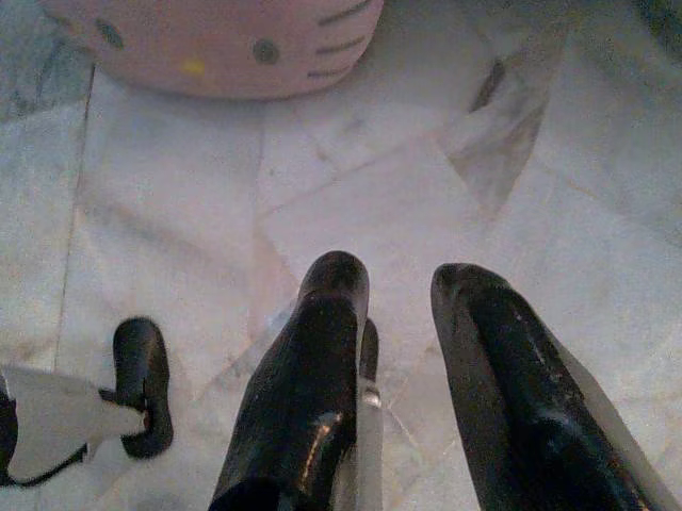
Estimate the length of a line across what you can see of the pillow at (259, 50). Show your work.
Physical size ≈ 36.9 cm
Opposite edges: (87, 50), (364, 50)
Size in pixels = 364 - 87 = 277 px
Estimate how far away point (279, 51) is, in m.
0.51
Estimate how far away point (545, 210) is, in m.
0.66
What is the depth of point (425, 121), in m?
0.66
